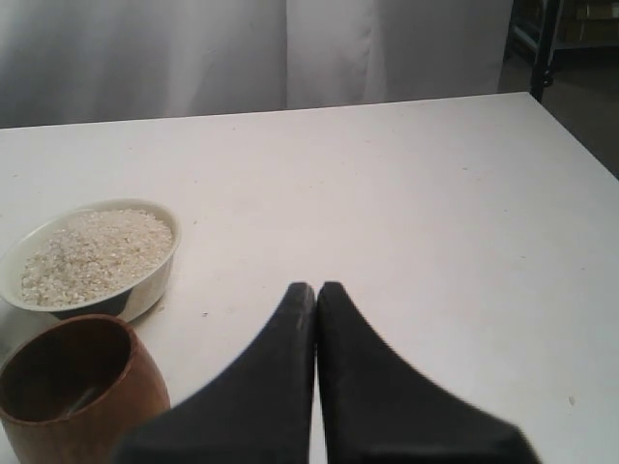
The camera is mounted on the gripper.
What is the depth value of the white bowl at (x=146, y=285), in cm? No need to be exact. 33 centimeters
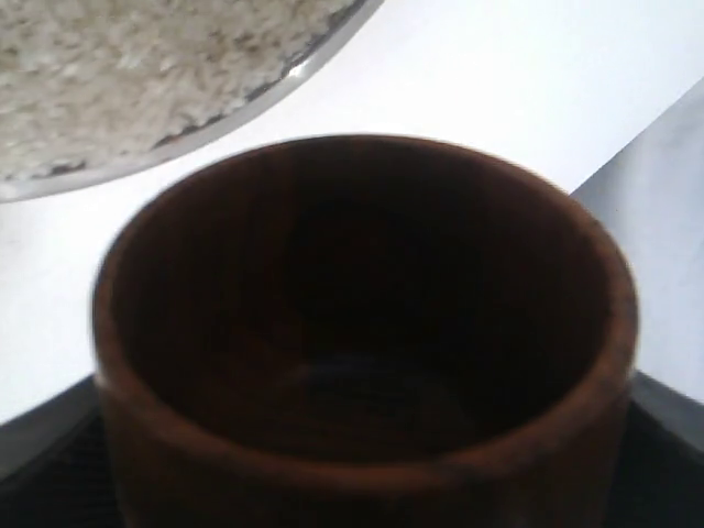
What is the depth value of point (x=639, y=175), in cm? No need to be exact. 66 centimeters
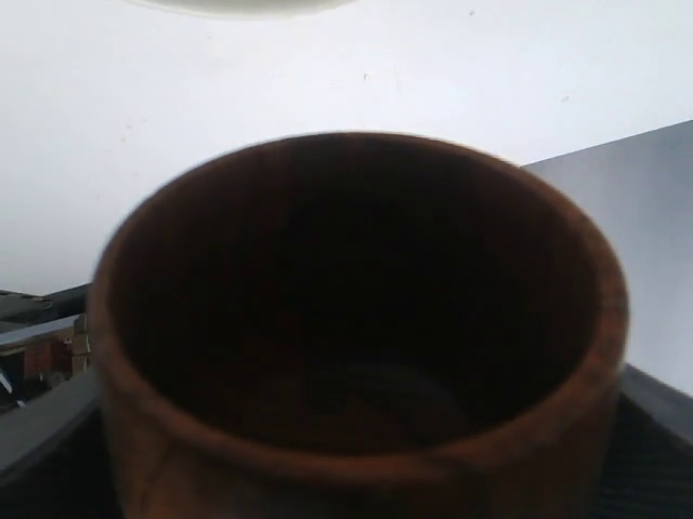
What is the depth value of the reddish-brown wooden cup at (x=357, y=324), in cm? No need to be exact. 11 centimeters
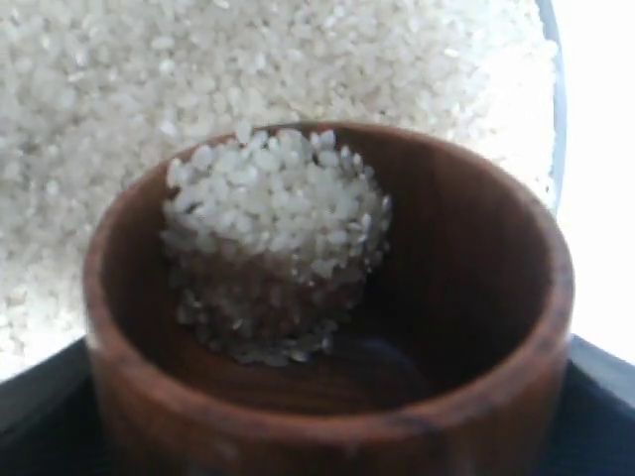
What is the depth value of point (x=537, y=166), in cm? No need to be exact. 16 centimeters
